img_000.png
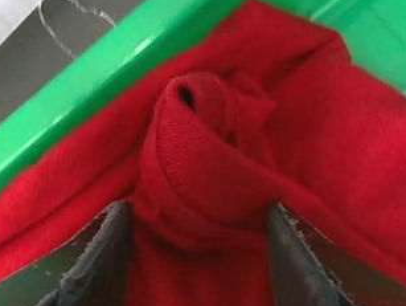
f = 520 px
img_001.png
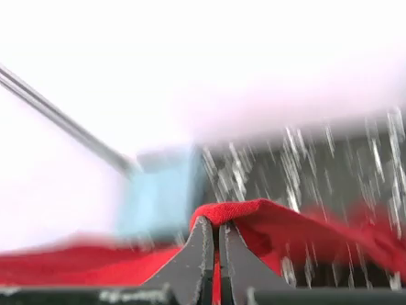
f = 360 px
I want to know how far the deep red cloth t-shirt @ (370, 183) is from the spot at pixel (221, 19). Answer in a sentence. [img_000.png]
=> The Euclidean distance from the deep red cloth t-shirt @ (370, 183) to the spot at pixel (221, 19) measures 6.1cm.
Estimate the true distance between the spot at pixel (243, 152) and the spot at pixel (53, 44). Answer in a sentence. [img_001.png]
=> distance from the spot at pixel (243, 152) to the spot at pixel (53, 44) is roughly 48.6cm
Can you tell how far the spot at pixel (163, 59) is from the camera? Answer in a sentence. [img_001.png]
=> The camera sees the spot at pixel (163, 59) at a depth of 72.4cm.
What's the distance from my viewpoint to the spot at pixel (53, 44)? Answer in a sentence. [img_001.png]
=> Seen from the camera, the spot at pixel (53, 44) lies at a depth of 76.0cm.
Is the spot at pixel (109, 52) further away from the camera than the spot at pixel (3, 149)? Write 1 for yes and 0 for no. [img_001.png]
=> 0
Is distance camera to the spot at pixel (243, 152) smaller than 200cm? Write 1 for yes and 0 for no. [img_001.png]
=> 1
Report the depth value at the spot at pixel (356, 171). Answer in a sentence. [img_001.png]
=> The z-distance from the camera to the spot at pixel (356, 171) is 69.8cm.
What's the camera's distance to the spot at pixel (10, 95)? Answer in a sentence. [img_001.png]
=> As far as I can tell, the spot at pixel (10, 95) is 89.3cm from the camera.
